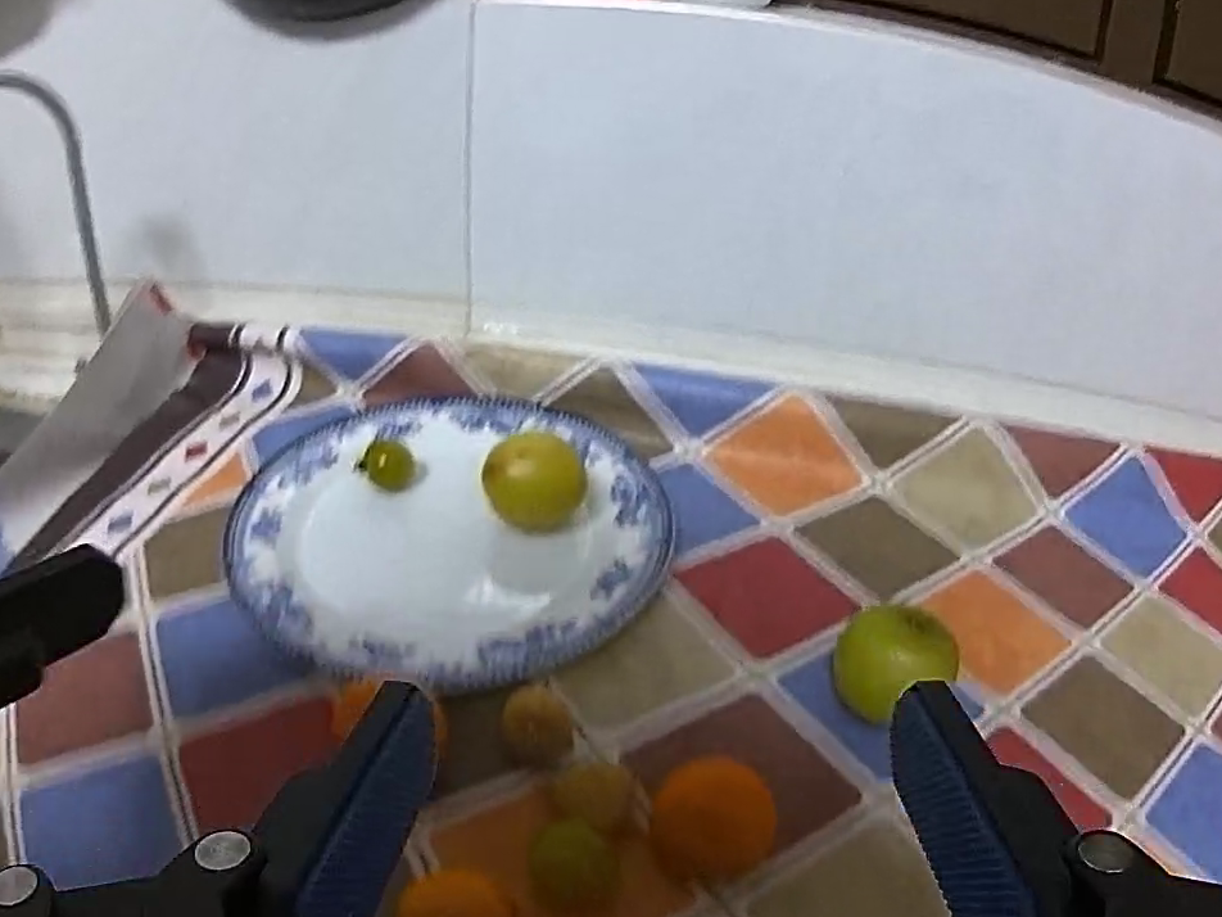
Query: Estimate how far the orange at [713, 812] lies from the larger yellow-green fruit at [534, 480] in the physical scene.
Result: Around 0.179 meters.
Query: Estimate how far the green apple at [891, 649] lies from the blue-and-white patterned plate at [363, 579] in the physical scene.
Result: Around 0.229 meters.
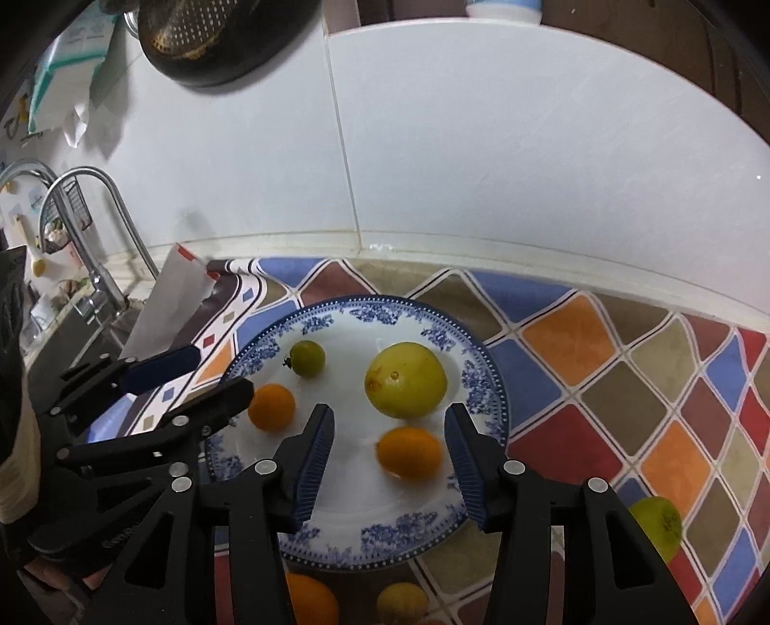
Query: Estimate how far the orange at [271, 408] lies from the yellow-green fruit at [404, 382] in the physical scene.
Result: Around 0.091 meters.
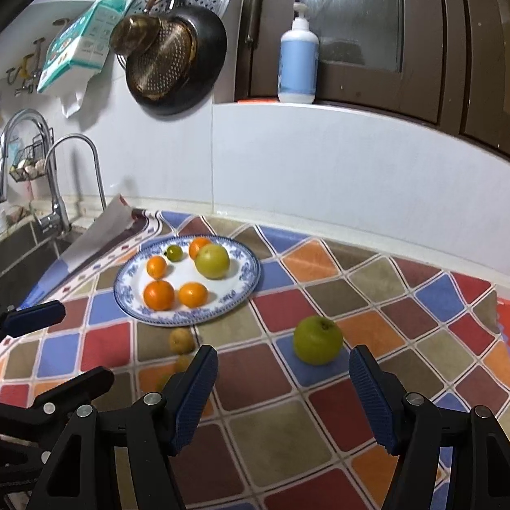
Query: Estimate how far the small green fruit at [317, 335] lies from the blue-patterned plate at [229, 291] in the physical scene.
Result: Around 0.142 meters.
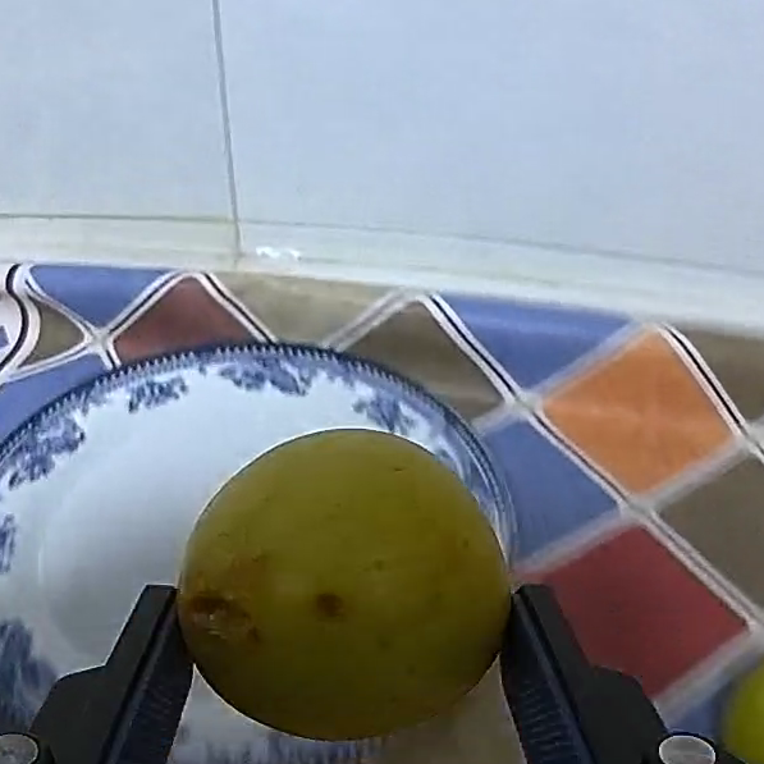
Query: Estimate how far the larger yellow-green fruit at [346, 591] lies from the blue-and-white patterned plate at [82, 511] in the physical scene.
Result: Around 0.234 meters.
